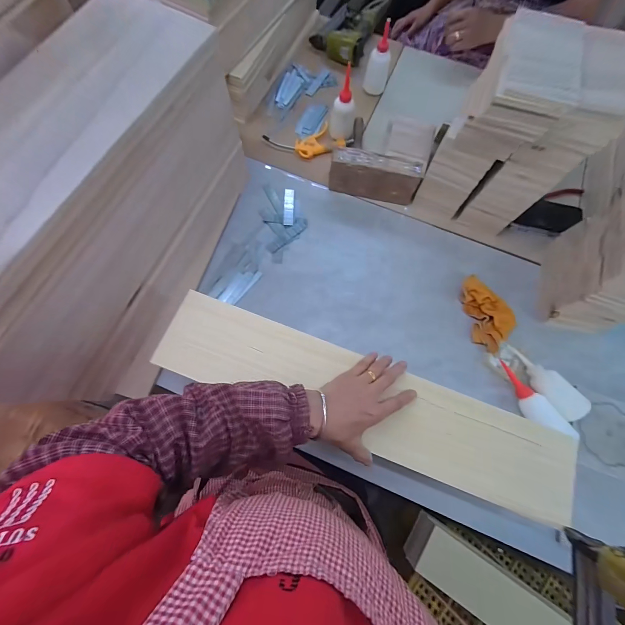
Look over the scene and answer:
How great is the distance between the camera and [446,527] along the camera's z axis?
0.889m

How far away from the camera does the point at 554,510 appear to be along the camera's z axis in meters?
0.392

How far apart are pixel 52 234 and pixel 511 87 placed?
2.132ft

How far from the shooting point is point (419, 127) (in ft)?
2.467

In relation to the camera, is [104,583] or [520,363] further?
[520,363]

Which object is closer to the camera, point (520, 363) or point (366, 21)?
point (520, 363)

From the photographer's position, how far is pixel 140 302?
54.6 centimetres

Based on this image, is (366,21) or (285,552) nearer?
(285,552)

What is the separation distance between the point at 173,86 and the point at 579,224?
0.811 meters

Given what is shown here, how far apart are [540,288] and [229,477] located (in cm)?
75.9

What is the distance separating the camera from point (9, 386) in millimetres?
374

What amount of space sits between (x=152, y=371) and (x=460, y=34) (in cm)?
115.8

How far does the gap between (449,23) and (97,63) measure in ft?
2.932

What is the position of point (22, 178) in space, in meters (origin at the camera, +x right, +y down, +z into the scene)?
(-0.351, -0.162, 0.358)

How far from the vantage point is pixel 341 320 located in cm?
66.5

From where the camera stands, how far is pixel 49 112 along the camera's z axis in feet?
1.266

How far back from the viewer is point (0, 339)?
347 millimetres

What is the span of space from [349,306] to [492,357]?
322mm

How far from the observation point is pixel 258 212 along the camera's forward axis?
73.5 centimetres

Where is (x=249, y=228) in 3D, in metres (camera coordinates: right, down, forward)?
(-0.153, -0.204, 0.718)

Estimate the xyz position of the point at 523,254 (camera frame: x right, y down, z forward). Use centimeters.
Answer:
(51.9, -14.2, 72.7)

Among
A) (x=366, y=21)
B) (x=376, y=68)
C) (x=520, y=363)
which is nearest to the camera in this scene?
(x=520, y=363)

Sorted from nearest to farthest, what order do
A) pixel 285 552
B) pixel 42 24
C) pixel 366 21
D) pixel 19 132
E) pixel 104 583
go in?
1. pixel 104 583
2. pixel 285 552
3. pixel 19 132
4. pixel 42 24
5. pixel 366 21
